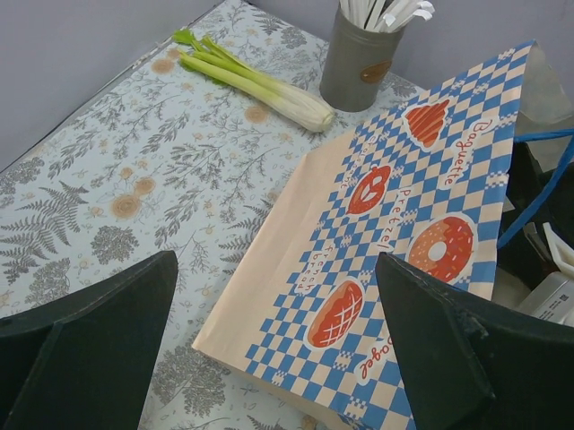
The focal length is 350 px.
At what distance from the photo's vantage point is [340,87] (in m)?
0.588

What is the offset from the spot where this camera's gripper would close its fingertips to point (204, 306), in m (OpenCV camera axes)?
(-0.095, 0.096, 0.303)

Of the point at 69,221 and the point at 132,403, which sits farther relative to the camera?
the point at 69,221

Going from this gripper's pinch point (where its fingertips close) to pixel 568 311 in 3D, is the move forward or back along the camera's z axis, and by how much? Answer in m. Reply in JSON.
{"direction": "forward", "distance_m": 0.030}

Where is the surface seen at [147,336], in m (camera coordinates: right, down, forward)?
(-0.045, 0.040, 0.118)

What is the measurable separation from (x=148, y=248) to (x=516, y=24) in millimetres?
662

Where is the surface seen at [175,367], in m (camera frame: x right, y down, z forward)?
(-0.125, 0.179, 0.418)

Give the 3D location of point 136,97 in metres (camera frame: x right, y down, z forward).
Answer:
(-0.246, -0.208, 0.602)

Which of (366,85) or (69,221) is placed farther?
(366,85)

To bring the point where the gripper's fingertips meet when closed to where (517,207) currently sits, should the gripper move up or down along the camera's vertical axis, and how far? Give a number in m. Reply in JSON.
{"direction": "up", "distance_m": 0.025}

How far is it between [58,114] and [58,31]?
12.6 centimetres

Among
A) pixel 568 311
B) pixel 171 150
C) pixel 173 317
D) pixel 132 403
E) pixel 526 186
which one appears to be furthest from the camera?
pixel 171 150

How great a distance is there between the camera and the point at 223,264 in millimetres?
480

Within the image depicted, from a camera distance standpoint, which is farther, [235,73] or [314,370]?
[235,73]

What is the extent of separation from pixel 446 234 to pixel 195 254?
0.349 meters

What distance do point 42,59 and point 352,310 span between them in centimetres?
55.7

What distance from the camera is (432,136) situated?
0.906 ft

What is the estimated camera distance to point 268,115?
1.990 ft

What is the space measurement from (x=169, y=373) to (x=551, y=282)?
0.388 meters

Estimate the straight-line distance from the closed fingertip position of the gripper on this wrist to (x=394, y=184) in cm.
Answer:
16.8

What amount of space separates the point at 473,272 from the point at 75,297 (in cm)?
18.0

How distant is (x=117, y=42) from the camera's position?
1.963 feet

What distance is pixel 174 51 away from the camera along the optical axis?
2.163ft

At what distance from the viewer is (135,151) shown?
551 millimetres

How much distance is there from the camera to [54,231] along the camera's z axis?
1.581 ft

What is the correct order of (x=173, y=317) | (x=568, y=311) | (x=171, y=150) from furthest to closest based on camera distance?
1. (x=171, y=150)
2. (x=173, y=317)
3. (x=568, y=311)

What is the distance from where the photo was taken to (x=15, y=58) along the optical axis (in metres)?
0.473
